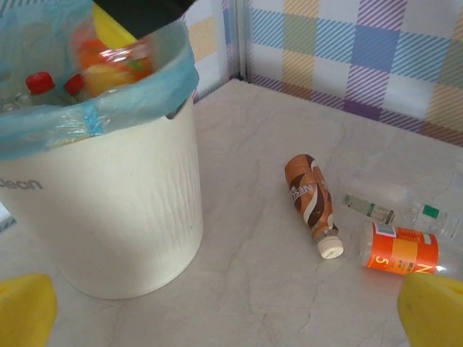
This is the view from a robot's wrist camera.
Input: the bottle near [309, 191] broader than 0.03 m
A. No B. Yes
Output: B. Yes
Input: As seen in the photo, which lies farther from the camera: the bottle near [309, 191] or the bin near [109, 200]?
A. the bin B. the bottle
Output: B. the bottle
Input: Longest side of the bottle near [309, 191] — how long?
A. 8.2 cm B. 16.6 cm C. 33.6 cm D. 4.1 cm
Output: B. 16.6 cm
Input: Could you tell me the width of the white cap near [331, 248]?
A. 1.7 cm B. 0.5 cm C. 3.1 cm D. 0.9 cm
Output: C. 3.1 cm
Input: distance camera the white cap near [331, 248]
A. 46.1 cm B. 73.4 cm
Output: A. 46.1 cm
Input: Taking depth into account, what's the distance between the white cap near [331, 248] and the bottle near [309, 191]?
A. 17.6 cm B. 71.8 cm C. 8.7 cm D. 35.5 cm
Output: C. 8.7 cm
